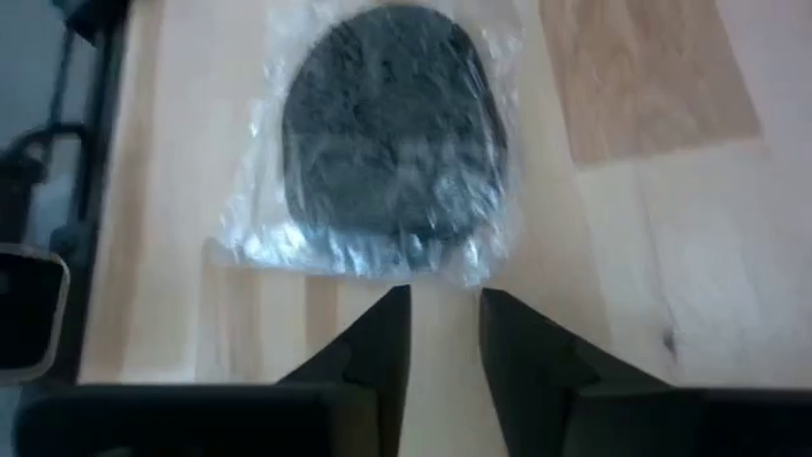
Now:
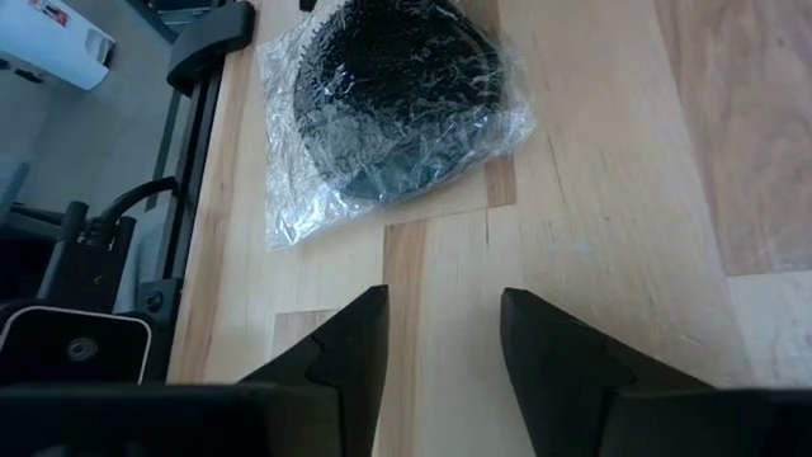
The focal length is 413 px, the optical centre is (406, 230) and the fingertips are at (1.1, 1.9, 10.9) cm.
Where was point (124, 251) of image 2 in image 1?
[27, 193]
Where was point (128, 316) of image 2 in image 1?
[44, 255]
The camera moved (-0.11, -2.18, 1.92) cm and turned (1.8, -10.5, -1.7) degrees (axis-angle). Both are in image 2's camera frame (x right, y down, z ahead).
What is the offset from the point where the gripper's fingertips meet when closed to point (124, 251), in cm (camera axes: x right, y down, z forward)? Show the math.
Match in image 1: (27, 193)
Lens distortion: small
With the camera's turn undone = (27, 193) rotated by (-1.8, 10.5, 1.7) degrees = (149, 201)
Shift in y = 201 - 251 = -50 px
Pixels from centre = 201 - 230 = -29 px
Depth = (focal length · move down - pixels from centre · move ahead) / shift = (413 · (-2.18) - (-29) · 1.92) / (-50) = (-900.34 - (-55.68)) / (-50) = -844.66 / (-50) = 16.9 cm
Right of the camera ≈ -11.7 cm
Down from the camera ≈ 0.9 cm
Offset = (right, down, depth) - fingertips = (-11.7, 0.9, 16.9) - (1.1, 1.9, 10.9) = (-12.8, -1.0, 6.0) cm
Between the fingers? no
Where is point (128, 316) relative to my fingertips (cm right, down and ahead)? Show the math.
Match in image 1: (44, 255)
Lens distortion: small
With the camera's turn undone = (44, 255) rotated by (-1.8, 10.5, 1.7) degrees = (159, 256)
Shift in y = 256 - 316 = -60 px
Pixels from centre = 256 - 230 = 26 px
Depth = (focal length · move down - pixels from centre · move ahead) / shift = (413 · (-2.18) - 26 · 1.92) / (-60) = (-900.34 - 49.92) / (-60) = -950.26 / (-60) = 15.8 cm
Right of the camera ≈ -10.8 cm
Down from the camera ≈ 3.4 cm
Offset = (right, down, depth) - fingertips = (-10.8, 3.4, 15.8) - (1.1, 1.9, 10.9) = (-11.9, 1.5, 4.9) cm
Between the fingers? no
